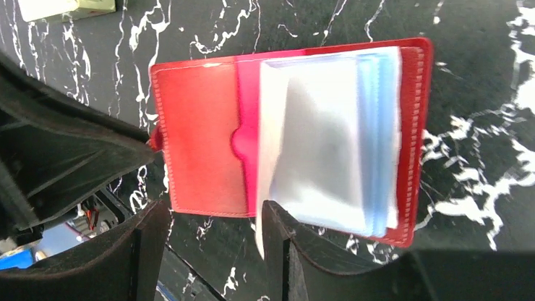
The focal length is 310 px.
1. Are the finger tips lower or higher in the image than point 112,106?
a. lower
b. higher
a
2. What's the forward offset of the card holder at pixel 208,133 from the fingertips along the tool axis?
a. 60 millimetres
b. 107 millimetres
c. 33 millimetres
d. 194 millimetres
a
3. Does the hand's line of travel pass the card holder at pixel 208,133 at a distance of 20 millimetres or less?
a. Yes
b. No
a
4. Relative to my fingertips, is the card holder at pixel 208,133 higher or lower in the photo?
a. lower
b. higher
b
